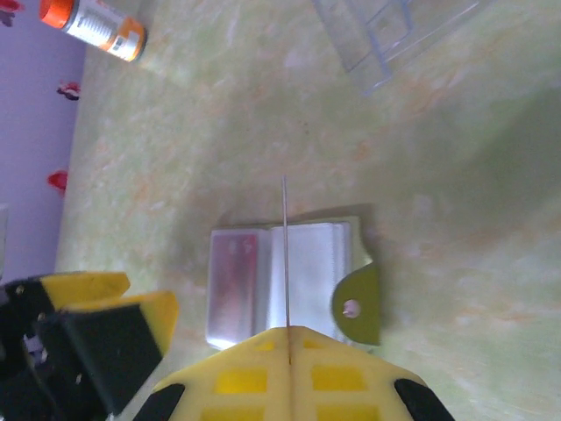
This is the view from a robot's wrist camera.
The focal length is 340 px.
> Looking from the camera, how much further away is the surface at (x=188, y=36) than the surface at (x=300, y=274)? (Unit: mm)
Approximately 151 millimeters.
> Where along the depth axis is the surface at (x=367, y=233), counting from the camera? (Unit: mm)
It's 222 millimeters away.
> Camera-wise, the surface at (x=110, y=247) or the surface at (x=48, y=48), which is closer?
The surface at (x=110, y=247) is closest.
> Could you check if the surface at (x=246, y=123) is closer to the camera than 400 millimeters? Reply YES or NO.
YES
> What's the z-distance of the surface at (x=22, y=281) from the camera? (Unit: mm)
The depth is 250 millimeters.
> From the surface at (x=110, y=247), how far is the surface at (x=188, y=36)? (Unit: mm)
It's about 282 millimeters.
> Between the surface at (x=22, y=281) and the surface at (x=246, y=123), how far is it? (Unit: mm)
roughly 215 millimeters
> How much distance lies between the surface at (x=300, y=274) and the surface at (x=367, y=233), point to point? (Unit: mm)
Looks like 54 millimeters.
